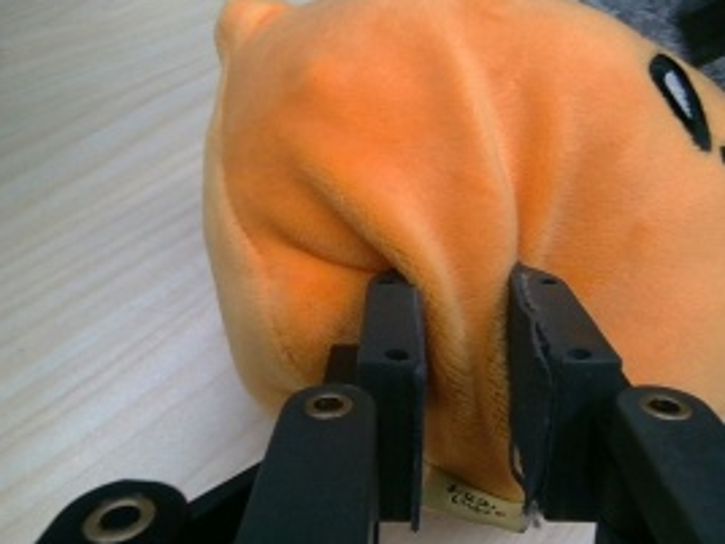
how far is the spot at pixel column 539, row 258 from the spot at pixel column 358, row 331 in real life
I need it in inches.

It's about 1.3 inches.

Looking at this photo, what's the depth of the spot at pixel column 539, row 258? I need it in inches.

3.9 inches from the camera.

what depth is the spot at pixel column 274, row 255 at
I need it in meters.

0.101 meters from the camera.

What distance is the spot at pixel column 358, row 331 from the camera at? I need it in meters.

Its depth is about 0.100 meters.

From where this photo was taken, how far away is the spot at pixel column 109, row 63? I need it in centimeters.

Roughly 25.8 centimeters.

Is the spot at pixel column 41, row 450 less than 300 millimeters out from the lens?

yes

